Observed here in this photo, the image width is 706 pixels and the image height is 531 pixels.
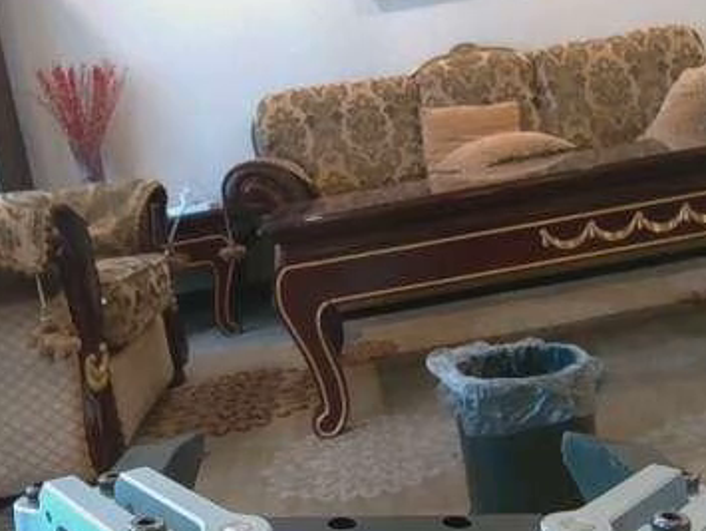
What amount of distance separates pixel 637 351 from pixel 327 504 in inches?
39.58

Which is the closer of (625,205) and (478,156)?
(625,205)

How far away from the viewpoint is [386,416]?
6.237 ft

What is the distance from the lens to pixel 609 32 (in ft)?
12.611

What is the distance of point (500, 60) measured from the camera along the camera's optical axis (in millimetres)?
3602

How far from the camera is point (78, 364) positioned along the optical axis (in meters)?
1.649

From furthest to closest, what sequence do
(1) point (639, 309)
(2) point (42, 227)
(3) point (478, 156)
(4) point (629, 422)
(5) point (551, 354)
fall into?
(3) point (478, 156), (1) point (639, 309), (4) point (629, 422), (2) point (42, 227), (5) point (551, 354)

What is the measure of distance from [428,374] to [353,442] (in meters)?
0.461

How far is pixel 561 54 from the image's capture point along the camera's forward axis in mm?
3584

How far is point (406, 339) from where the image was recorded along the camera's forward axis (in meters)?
2.600

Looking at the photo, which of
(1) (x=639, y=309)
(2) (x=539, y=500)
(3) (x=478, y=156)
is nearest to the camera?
(2) (x=539, y=500)

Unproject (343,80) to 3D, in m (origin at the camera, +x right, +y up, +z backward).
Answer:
(-0.049, 0.901, -3.827)

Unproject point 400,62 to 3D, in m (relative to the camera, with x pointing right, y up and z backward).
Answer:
(0.232, 0.988, -3.830)

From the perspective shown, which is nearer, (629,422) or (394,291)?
(629,422)

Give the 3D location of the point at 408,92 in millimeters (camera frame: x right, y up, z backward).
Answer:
(255, 792, -3601)

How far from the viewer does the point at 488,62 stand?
11.800 feet

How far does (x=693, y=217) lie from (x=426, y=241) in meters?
0.613

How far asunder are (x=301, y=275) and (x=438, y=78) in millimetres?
2095

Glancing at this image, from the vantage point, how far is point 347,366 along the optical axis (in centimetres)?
237.5

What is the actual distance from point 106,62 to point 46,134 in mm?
456

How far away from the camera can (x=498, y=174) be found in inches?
78.37

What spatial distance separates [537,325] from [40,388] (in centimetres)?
149.5
